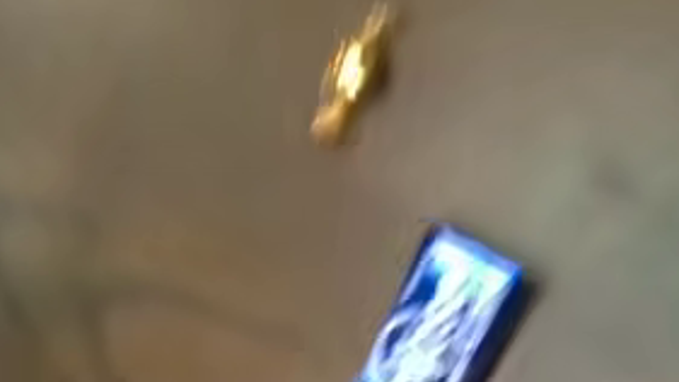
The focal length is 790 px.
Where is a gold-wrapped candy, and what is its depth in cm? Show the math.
Location: (356, 68)
Edge pixels: (320, 143), (388, 7)
Span in the image = √((388 - 320)² + (143 - 7)²) = 152 px
Actual span ≈ 5.8 cm
Depth = focal length · actual span / span in the image = 790 · 5.8 / 152 = 30.1 cm
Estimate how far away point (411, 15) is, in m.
0.297
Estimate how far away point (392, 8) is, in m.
0.301
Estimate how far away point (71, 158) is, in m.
0.363
